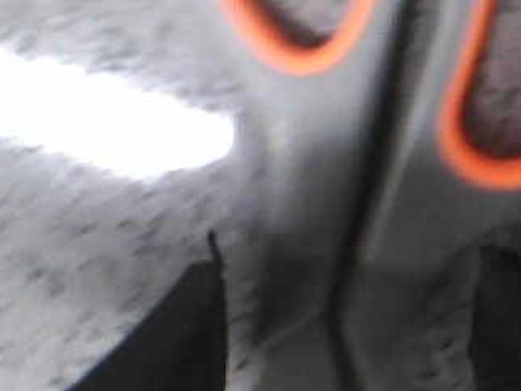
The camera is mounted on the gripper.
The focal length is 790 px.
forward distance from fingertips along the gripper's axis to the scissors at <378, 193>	0.008 meters
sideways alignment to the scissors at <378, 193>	0.003 meters right
